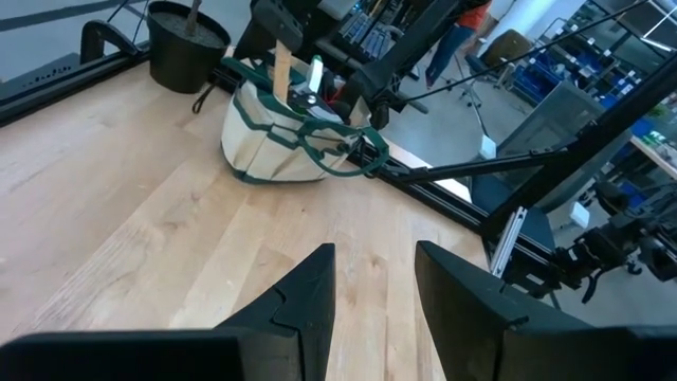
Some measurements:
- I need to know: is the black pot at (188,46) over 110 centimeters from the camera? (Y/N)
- N
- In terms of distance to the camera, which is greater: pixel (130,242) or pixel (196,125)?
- Pixel (196,125), by depth.
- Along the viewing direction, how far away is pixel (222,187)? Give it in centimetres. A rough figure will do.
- Around 46 centimeters.
